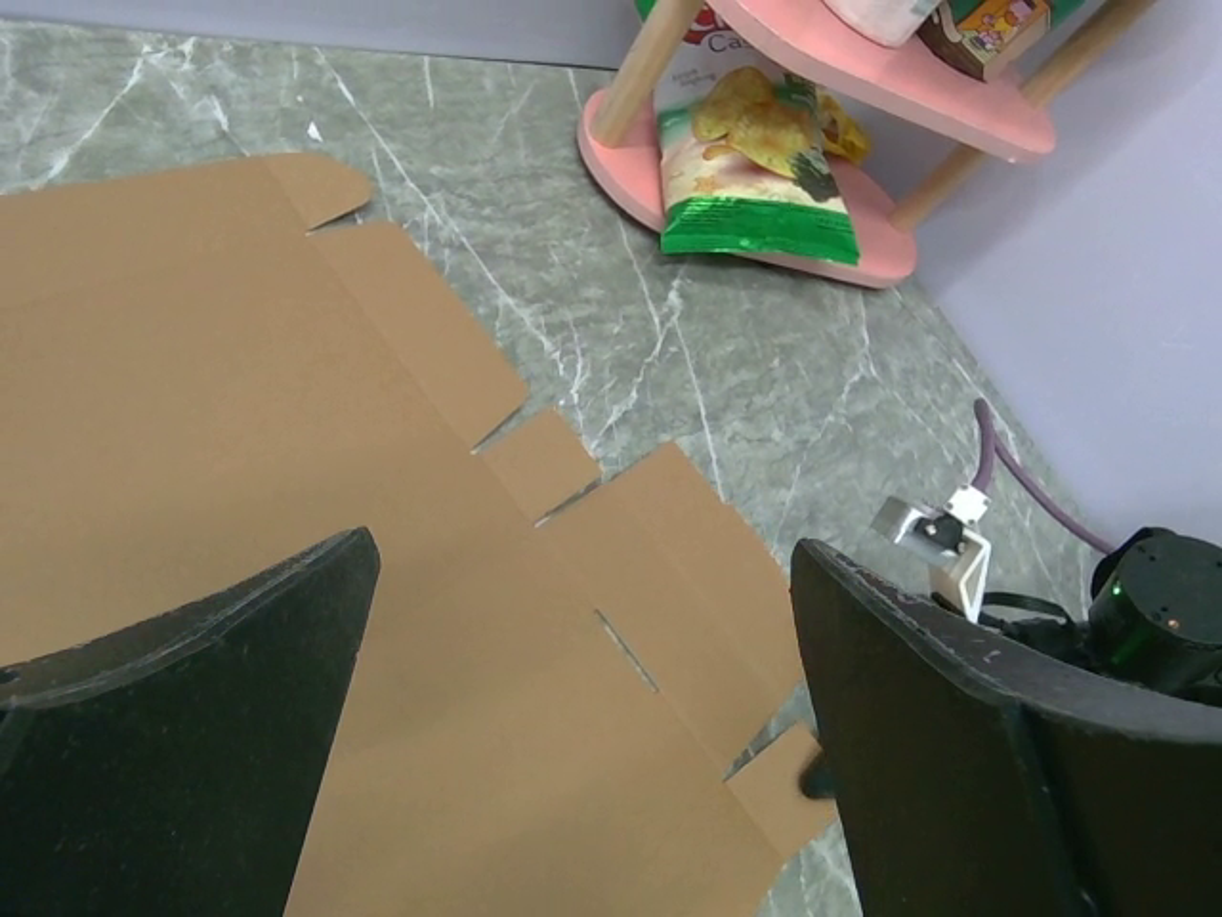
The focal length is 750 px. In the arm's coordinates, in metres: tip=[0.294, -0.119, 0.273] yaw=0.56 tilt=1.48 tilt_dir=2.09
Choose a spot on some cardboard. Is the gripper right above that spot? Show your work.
Cardboard: at (235, 386)
Where the gripper would land: (354, 781)
Error right in the picture: about -0.103 m
Error up in the picture: about 0.193 m
Picture right, in the arm's axes = (cos(yaw), sin(yaw)) = (cos(0.56), sin(0.56)) = (0.847, 0.531)
Picture up, in the arm's axes = (-sin(yaw), cos(yaw)) = (-0.531, 0.847)
Move = error right * picture right + error up * picture up = -0.103 * (0.847, 0.531) + 0.193 * (-0.531, 0.847) = (-0.190, 0.109) m
Goal = tip + move = (0.294, -0.119) + (-0.190, 0.109) = (0.104, -0.010) m
Distance to move = sqrt((-0.190)^2 + 0.109^2) = 0.219 m
Lined up (within 0.02 m)? 0.219 >= 0.02, so no
